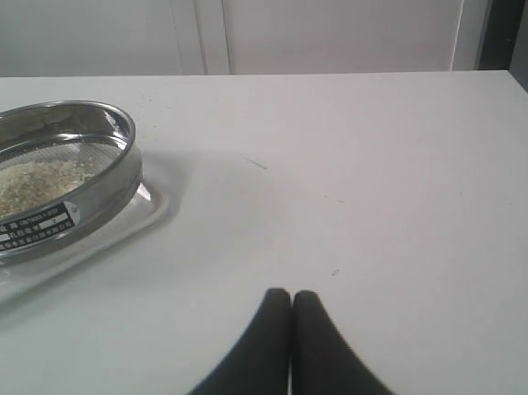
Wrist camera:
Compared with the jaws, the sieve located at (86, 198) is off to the left.
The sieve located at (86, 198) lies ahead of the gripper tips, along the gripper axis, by 0.264 m.
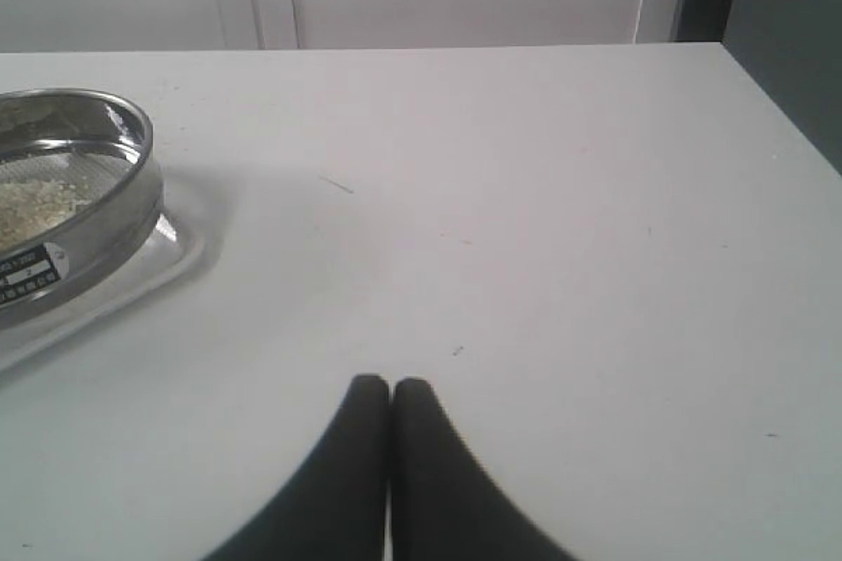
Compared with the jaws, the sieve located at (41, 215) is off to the left.
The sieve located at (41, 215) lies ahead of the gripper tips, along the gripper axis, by 0.342 m.
